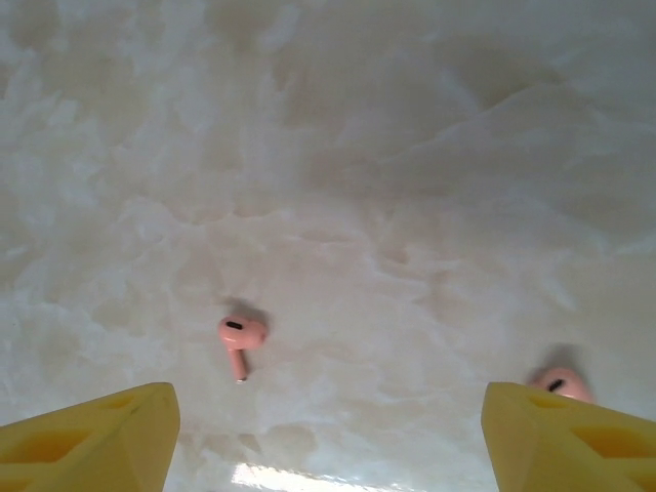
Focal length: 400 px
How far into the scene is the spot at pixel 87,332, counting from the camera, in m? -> Maybe 0.222 meters.
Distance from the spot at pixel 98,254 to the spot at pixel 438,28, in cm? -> Approximately 20.7 centimeters.
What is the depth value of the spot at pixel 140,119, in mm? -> It's 214 millimeters away.
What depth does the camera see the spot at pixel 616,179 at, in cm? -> That's 15.9 centimeters.
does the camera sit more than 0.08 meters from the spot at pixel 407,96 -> yes
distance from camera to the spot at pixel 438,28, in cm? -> 17.7 centimeters.
